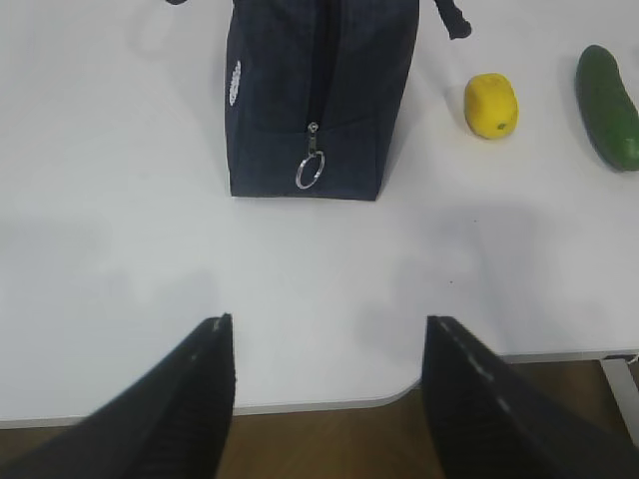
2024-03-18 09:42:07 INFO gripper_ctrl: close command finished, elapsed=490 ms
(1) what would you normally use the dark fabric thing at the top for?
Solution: carrying food or other items
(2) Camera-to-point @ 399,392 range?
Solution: 34.3 centimeters
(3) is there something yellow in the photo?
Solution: yes, there's a small yellow object near the top right.
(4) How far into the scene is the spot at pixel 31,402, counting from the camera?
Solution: 32.5 centimeters
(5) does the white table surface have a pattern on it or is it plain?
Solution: the white surface looks plain, with no printed pattern.
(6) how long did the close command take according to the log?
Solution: the close command took 490 ms.
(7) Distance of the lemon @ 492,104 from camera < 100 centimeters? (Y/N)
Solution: Y
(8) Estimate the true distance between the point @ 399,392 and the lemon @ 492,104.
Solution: 28.1 centimeters
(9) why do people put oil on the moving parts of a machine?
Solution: oil cuts down friction, so the parts move smoothly and wear out more slowly.
